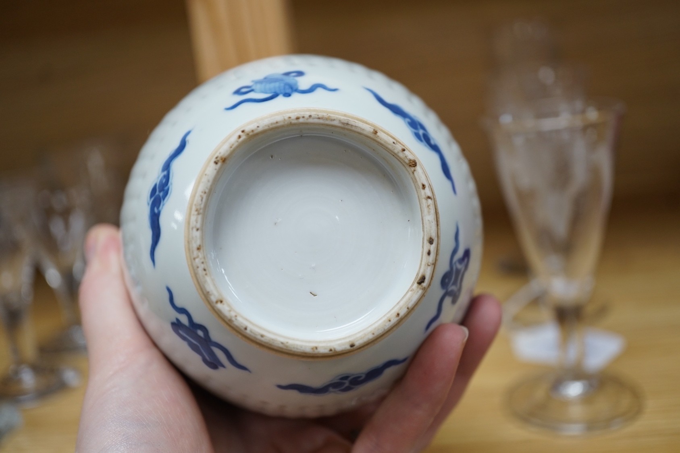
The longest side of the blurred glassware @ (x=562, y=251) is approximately 155 mm.
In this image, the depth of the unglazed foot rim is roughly 354 mm.
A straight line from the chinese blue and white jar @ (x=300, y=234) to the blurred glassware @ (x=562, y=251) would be 178 mm long.
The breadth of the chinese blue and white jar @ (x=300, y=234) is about 123 mm.
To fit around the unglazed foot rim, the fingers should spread 86 mm.
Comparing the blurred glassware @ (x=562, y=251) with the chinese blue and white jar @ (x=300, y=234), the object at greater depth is the blurred glassware.
